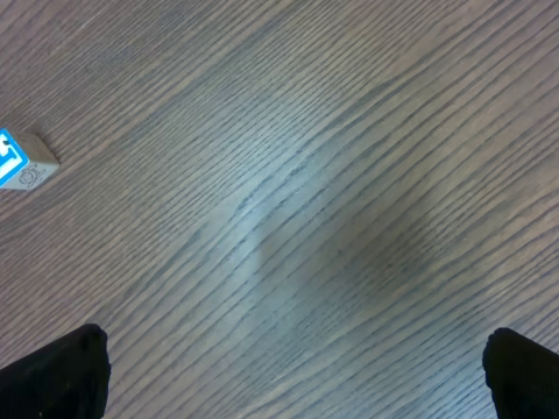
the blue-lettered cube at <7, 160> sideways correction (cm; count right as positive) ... -19.9
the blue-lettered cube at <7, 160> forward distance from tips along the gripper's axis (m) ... 0.166
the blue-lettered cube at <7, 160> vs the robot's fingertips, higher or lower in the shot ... higher
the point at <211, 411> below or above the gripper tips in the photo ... below
